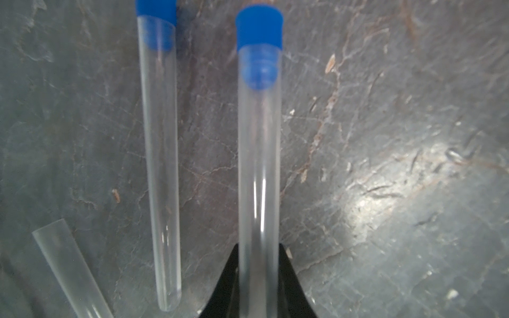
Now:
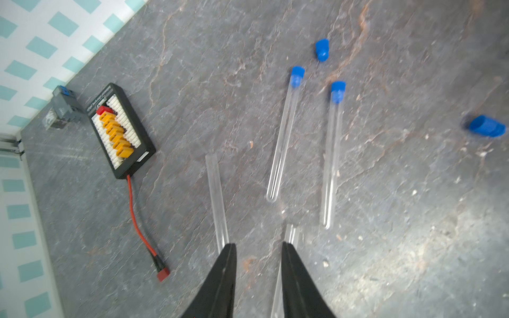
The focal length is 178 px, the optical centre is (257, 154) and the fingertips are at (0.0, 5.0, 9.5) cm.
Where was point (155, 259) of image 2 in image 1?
out of view
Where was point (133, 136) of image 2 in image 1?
out of view
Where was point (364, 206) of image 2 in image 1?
[343, 313]
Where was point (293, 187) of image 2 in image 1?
[209, 275]
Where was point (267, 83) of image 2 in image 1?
[105, 46]
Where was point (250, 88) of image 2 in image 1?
[75, 64]
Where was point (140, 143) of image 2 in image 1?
out of view
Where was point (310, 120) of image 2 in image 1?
[218, 138]
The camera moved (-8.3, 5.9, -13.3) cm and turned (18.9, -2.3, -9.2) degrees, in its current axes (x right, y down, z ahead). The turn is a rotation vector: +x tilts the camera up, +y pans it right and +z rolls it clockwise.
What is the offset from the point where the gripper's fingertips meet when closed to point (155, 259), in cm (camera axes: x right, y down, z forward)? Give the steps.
Match in image 1: out of view, so can't triangulate
Estimated depth ≈ 24.3 cm
Right of the camera ≈ -14.0 cm
Down from the camera ≈ 13.5 cm
Offset = (right, down, depth) − fingertips = (-14.0, 13.5, 24.3) − (0.0, 5.0, 9.5) = (-14.0, 8.5, 14.8) cm
Between the fingers? no
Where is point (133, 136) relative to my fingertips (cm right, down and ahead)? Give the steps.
Match in image 1: out of view, so can't triangulate
Estimated depth ≈ 27.0 cm
Right of the camera ≈ -18.9 cm
Down from the camera ≈ -2.5 cm
Offset = (right, down, depth) − fingertips = (-18.9, -2.5, 27.0) − (0.0, 5.0, 9.5) = (-18.9, -7.5, 17.5) cm
Between the fingers? no
